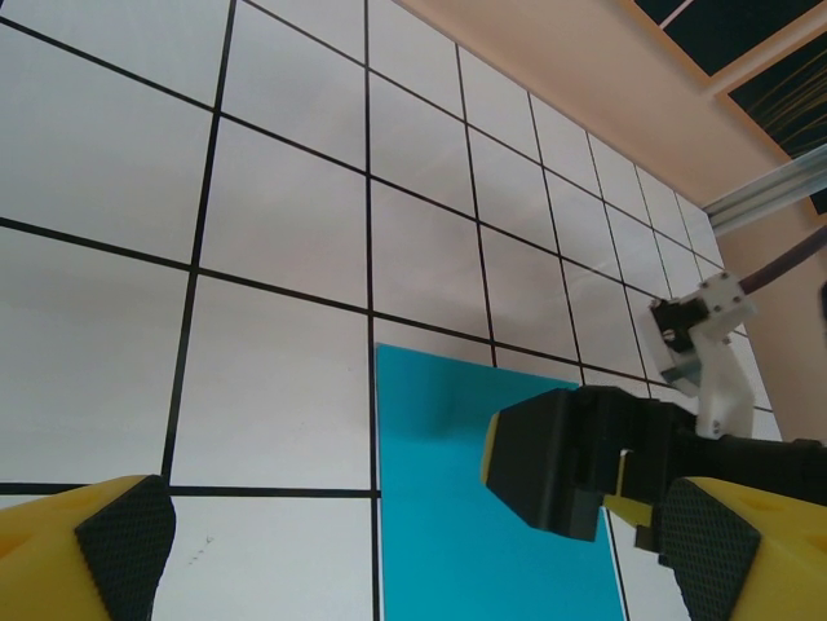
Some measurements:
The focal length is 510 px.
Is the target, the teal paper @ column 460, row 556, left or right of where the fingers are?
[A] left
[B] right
[B]
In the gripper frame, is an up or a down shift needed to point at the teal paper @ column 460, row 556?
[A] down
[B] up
[A]
